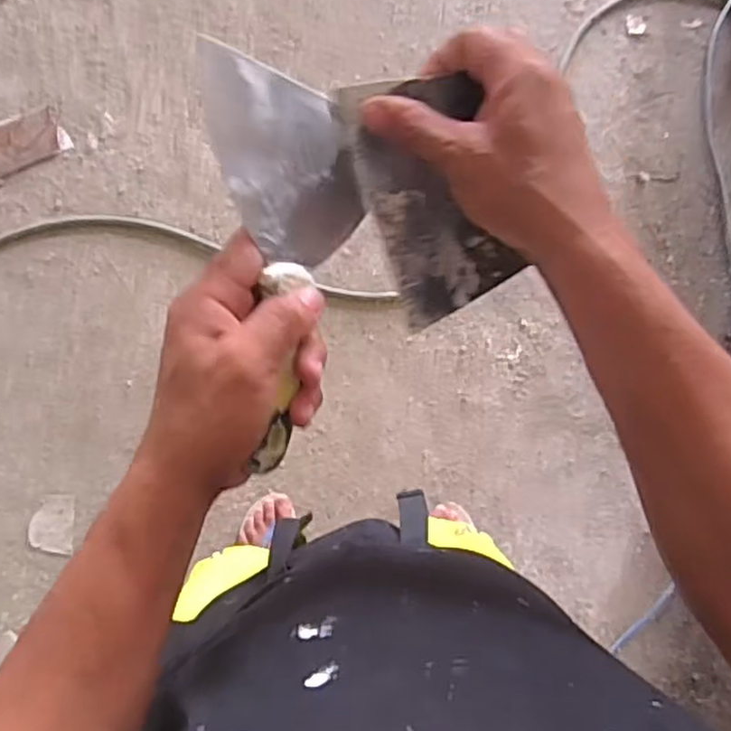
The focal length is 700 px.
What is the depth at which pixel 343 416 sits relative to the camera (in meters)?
1.45

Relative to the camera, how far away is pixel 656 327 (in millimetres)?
331

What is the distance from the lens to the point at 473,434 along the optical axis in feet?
4.74

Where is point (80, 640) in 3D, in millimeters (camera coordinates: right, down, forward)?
(-138, 133, 332)

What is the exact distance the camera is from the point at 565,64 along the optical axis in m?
1.59

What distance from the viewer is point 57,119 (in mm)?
1486

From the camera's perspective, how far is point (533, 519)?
1437 millimetres

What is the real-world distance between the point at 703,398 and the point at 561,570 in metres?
1.21

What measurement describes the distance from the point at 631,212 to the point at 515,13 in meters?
0.51

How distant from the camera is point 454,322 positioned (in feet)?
4.82

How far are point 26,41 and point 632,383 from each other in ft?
5.33

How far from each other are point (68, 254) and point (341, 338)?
1.970ft

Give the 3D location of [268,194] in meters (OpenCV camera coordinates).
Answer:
(-0.049, -0.086, 0.355)

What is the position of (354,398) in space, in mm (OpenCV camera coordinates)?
(-23, 70, 1452)

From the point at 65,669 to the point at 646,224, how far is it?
1491 millimetres

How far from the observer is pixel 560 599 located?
1.44 meters

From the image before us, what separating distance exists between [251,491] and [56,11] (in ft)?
3.69

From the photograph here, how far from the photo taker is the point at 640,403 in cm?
34.9
